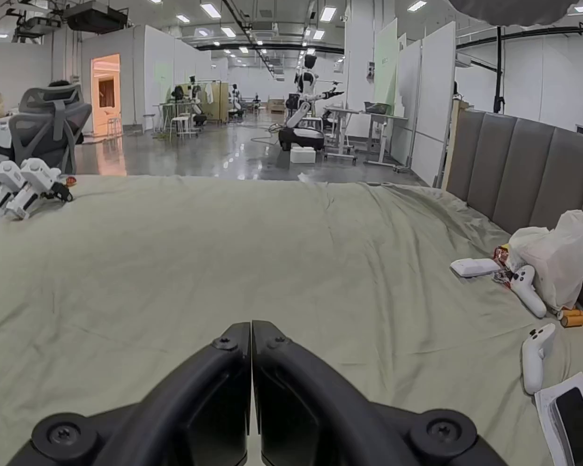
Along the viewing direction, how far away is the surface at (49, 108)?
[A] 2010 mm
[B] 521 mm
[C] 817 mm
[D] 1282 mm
C
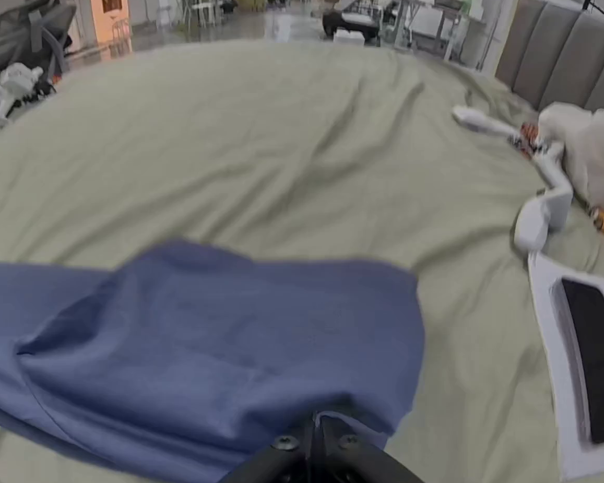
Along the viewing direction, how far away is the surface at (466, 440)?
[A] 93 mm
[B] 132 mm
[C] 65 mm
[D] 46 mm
B
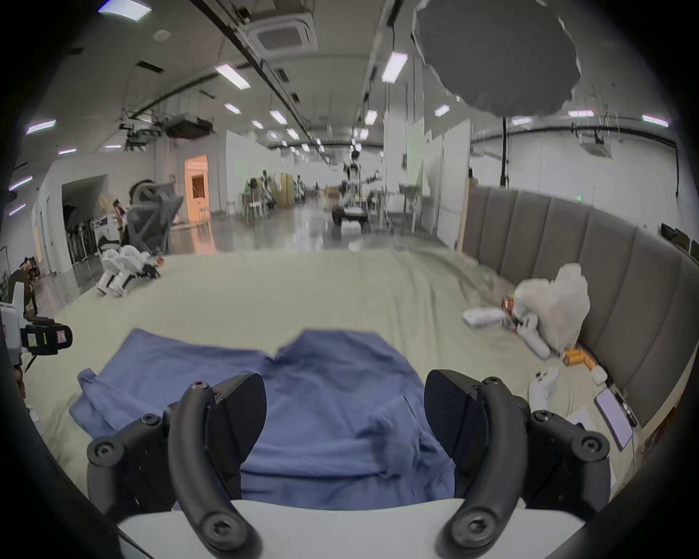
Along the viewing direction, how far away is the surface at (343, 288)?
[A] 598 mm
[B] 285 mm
A
